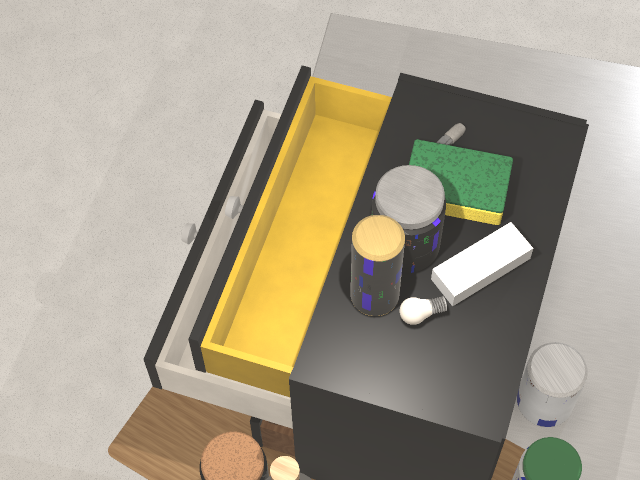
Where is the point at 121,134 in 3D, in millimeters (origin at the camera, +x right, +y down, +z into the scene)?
(-433, -230, 2682)

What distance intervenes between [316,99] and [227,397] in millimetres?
389

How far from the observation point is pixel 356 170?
1535 mm

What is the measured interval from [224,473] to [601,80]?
86.4 cm

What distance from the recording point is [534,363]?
59.77 inches

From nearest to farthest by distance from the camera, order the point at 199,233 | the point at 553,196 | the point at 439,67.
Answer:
the point at 553,196, the point at 199,233, the point at 439,67

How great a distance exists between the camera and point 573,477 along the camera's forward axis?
56.73 inches

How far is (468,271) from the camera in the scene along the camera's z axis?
4.357 ft

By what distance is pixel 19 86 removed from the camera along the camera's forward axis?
2747mm

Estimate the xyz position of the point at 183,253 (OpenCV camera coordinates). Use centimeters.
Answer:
(-28.2, 2.8, 253.6)

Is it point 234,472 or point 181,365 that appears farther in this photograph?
point 181,365

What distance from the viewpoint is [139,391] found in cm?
238.7

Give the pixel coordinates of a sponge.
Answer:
(467, 179)

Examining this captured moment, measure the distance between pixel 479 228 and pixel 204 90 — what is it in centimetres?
145.9

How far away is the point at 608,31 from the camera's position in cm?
280.7

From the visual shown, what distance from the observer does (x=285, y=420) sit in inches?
57.55

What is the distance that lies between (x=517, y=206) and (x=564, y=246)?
352mm

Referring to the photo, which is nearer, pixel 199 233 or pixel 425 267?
pixel 425 267

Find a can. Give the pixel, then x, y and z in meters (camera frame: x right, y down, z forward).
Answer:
[376,264], at (0.056, 0.024, 1.222)
